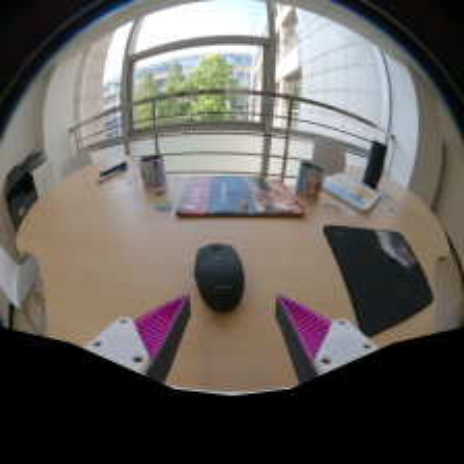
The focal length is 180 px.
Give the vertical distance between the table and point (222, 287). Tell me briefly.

Measured up from the table, point (222, 287) is at 3.2 cm.

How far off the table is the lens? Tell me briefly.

The camera is 21.2 cm above the table.

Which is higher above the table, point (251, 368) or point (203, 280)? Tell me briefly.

Of point (251, 368) and point (203, 280), point (203, 280) is higher.

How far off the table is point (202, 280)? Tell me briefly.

Point (202, 280) is 3.0 cm above the table.

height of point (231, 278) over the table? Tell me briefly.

Relative to the table, the height of point (231, 278) is 3.4 cm.

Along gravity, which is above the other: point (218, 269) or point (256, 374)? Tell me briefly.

The one that's higher is point (218, 269).

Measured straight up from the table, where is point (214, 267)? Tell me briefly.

Point (214, 267) is 3.6 cm above the table.

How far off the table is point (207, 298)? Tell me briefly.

Measured up from the table, point (207, 298) is at 2.2 cm.

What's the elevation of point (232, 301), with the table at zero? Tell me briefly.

Point (232, 301) is 2.0 cm above the table.

